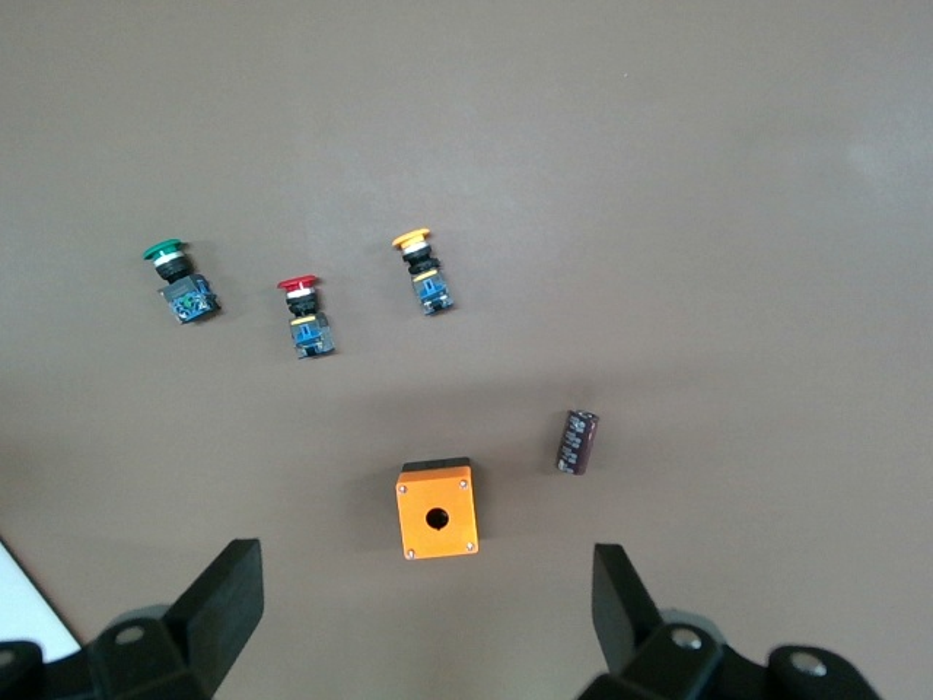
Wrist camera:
**Question:** How far should the jaws open to grab the orange box at (432,489)?
(a) 71 mm
(b) 42 mm
(c) 24 mm
**Answer:** a

**Question:** depth of the orange box at (432,489)
(a) 102 mm
(b) 309 mm
(c) 538 mm
(d) 177 mm
**Answer:** c

